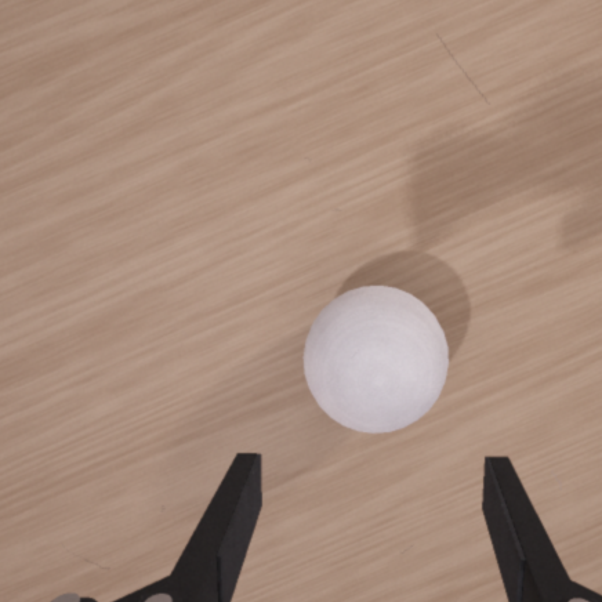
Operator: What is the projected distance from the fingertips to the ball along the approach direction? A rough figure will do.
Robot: 88mm
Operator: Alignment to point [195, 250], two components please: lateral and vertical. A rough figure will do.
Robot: Left: 91mm; up: 34mm
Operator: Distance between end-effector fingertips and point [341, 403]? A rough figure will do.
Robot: 94mm
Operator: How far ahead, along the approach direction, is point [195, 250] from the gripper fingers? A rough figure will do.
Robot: 152mm
